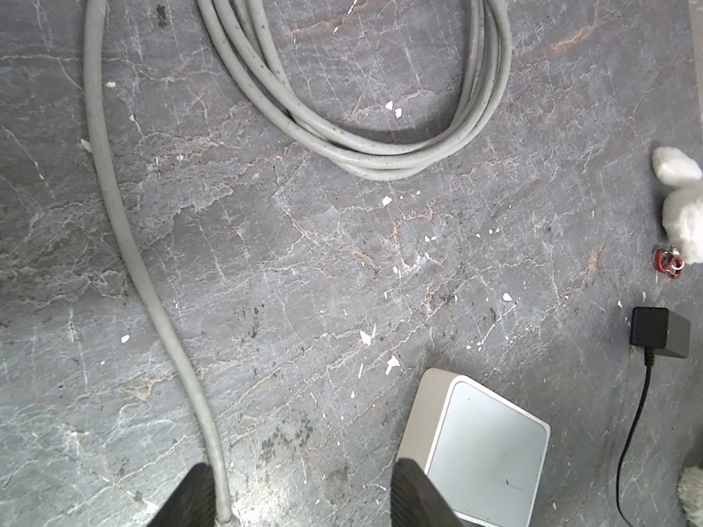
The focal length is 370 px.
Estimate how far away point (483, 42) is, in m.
0.250
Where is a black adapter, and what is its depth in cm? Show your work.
Position in the image: (660, 331)
Edges: (631, 329), (690, 334)
Apparent size = sqrt((690 - 631)^2 + (334 - 329)^2) = 59 px
Actual size ≈ 5.1 cm
Distance = focal length * actual size / apparent size = 370 * 5.1 / 59 = 32.0 cm
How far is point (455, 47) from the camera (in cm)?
25.0
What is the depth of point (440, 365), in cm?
23.8
